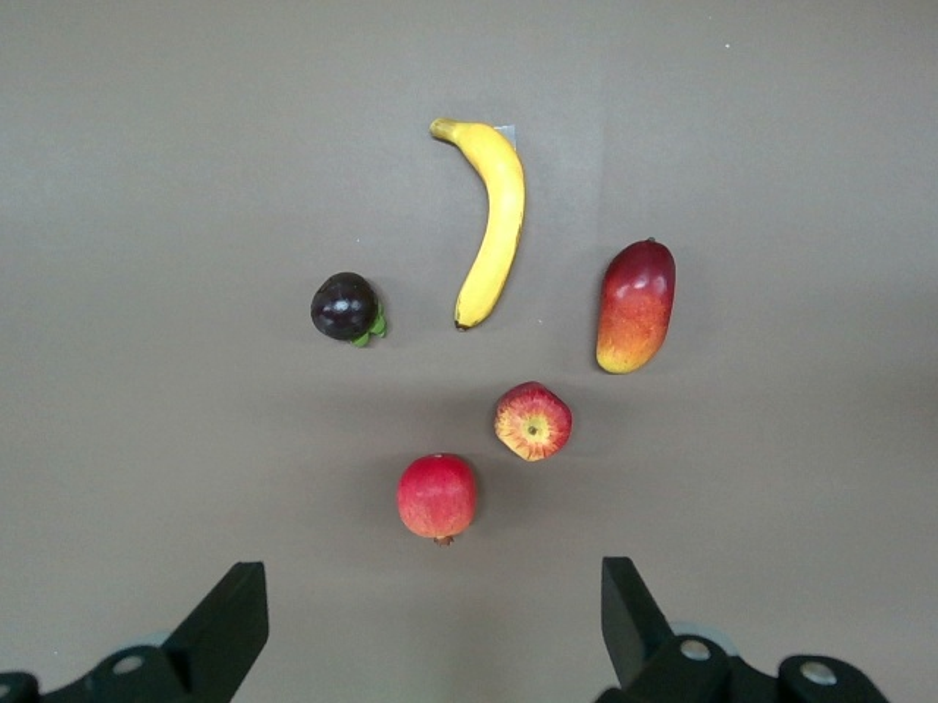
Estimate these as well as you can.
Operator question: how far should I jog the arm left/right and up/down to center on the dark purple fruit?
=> I'd say 10cm to the left and 7cm up.
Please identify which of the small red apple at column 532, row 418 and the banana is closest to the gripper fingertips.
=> Looks like the small red apple.
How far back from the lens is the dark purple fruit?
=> The dark purple fruit sits about 50cm away.
